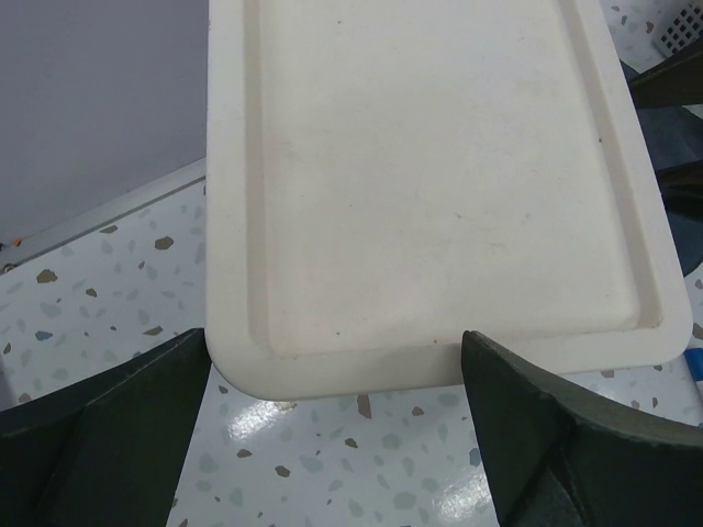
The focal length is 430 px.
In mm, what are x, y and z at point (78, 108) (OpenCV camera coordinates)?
(-231, -131, 350)

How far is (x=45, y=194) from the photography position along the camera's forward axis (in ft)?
1.360

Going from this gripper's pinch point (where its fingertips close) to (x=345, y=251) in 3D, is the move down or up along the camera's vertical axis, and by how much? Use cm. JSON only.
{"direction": "up", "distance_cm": 3.1}

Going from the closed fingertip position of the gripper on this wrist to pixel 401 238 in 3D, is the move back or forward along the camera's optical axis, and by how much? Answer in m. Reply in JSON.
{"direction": "forward", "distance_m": 0.034}

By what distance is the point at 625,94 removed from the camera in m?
0.208

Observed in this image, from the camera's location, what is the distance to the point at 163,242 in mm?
436

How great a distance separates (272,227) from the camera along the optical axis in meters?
0.177

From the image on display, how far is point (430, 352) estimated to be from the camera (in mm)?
151

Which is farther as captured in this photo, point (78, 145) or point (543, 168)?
point (78, 145)

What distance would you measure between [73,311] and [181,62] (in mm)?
257

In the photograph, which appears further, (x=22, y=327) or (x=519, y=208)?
(x=22, y=327)

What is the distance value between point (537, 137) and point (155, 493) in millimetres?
209

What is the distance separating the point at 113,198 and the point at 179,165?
0.077m

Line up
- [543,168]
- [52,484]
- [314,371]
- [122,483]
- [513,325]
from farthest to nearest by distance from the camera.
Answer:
1. [543,168]
2. [513,325]
3. [314,371]
4. [122,483]
5. [52,484]

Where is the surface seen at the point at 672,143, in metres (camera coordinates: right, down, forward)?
(0.357, -0.141, 0.481)

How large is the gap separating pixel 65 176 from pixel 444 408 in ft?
1.393

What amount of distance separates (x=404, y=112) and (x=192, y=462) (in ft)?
1.146

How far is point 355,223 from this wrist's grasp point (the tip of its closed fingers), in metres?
0.055

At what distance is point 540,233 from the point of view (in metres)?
0.193

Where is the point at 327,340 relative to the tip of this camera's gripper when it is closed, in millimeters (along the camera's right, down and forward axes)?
(-4, 4, 18)

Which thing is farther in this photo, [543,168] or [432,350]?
[543,168]

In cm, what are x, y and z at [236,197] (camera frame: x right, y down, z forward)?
(-4.4, -2.6, 15.6)

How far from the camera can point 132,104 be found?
0.374m

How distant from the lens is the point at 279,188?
182 millimetres

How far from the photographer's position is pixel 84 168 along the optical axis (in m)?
0.410

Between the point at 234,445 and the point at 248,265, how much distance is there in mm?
293

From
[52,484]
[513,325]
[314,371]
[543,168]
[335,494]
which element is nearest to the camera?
[52,484]
